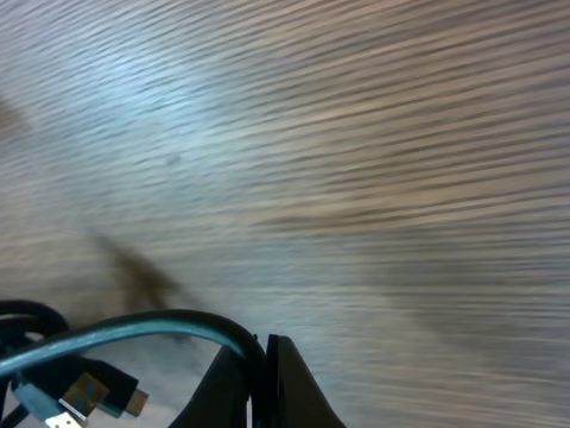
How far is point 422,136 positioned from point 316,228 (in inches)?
1.68

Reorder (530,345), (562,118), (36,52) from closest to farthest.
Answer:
(562,118) < (530,345) < (36,52)

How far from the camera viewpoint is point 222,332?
86mm

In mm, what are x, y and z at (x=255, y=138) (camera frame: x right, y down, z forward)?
(-10, -24, 124)

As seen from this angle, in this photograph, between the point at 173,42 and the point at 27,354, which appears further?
the point at 173,42

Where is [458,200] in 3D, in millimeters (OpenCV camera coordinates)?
(49, -4, 111)

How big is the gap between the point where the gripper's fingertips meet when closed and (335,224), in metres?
0.049

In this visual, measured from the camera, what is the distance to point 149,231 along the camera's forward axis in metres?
0.150

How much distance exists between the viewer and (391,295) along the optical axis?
0.126 meters

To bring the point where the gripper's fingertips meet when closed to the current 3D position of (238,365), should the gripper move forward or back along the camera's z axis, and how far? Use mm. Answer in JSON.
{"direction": "back", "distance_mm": 20}

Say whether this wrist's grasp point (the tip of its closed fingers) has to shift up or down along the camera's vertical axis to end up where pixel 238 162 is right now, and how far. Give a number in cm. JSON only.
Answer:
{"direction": "up", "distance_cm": 5.2}

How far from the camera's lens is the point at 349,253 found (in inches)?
4.98

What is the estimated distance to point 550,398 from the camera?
121 millimetres

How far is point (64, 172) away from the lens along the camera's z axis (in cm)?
15.5

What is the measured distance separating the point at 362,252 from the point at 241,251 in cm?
4.3

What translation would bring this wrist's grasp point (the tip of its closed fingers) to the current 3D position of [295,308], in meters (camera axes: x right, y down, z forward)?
(0.009, 0.000, 0.045)

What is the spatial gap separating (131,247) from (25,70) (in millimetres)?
81

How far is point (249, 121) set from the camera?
12.3 centimetres

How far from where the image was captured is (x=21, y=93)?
0.149 meters

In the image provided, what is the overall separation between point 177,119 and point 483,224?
101 mm

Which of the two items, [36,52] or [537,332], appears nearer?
[537,332]

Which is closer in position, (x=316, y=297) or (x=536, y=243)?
(x=536, y=243)

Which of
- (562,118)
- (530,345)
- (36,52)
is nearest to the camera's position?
(562,118)

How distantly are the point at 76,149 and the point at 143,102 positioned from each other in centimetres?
4.0

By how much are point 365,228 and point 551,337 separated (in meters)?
0.061

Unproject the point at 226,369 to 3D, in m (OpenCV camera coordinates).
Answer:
(-0.011, 0.029, 0.072)

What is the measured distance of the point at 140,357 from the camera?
0.176 meters
